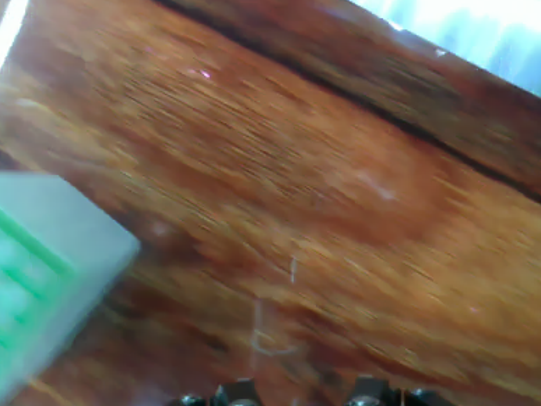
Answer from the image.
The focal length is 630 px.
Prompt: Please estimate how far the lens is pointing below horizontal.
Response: about 85 degrees

